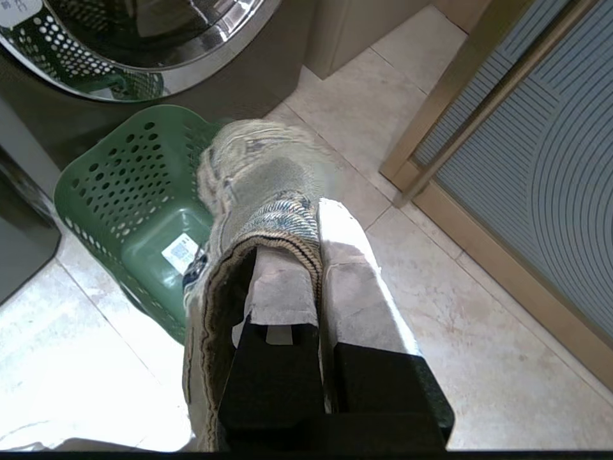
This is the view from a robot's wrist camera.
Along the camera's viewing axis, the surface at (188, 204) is 94.3 cm out.
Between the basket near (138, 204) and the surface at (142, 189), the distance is 4.2 cm.
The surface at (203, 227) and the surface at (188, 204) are 6.4 cm apart.
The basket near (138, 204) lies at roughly 84.5 cm from the camera.
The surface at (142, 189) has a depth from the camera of 81.9 cm.
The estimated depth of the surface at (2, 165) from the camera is 60.3 cm.
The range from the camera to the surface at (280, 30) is 85.3 cm.
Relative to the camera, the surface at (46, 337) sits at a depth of 81.4 cm.
